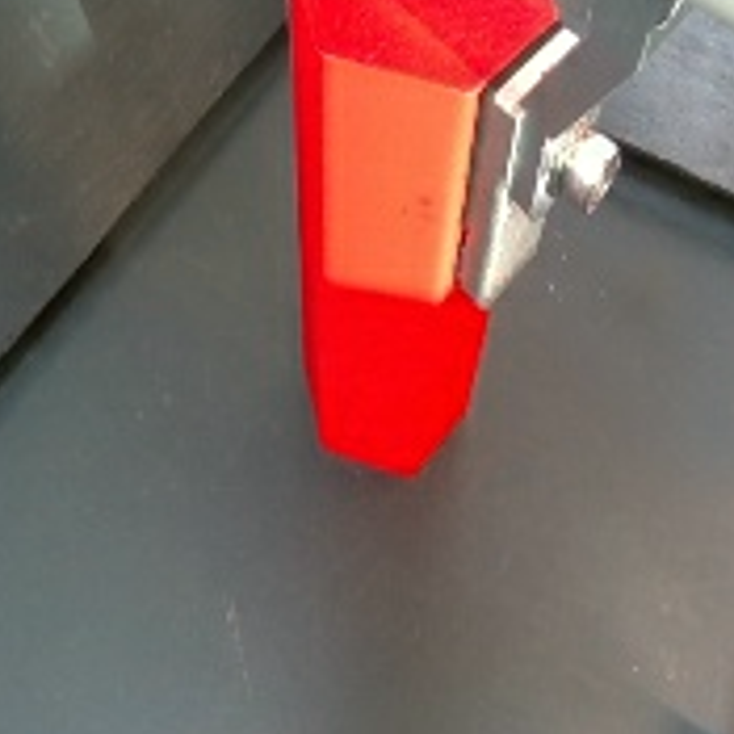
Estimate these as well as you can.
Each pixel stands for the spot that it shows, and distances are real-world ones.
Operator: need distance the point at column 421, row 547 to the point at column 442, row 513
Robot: about 10mm
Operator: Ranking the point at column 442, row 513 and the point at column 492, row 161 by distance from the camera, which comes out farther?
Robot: the point at column 442, row 513
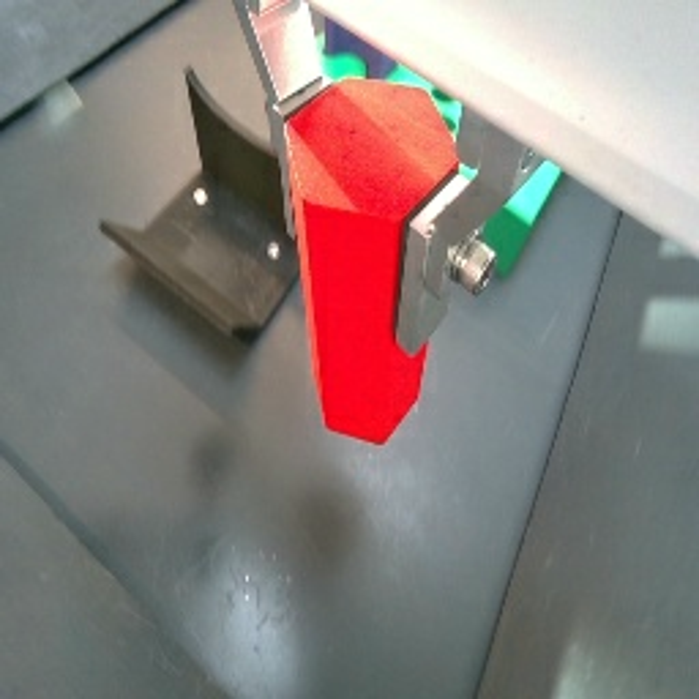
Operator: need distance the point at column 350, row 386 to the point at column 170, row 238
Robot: about 236mm
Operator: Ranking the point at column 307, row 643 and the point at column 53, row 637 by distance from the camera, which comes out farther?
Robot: the point at column 307, row 643
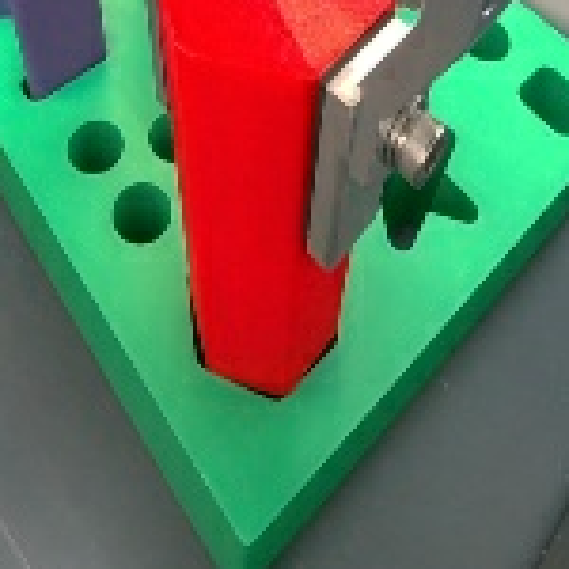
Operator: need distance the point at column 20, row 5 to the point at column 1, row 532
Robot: about 145mm
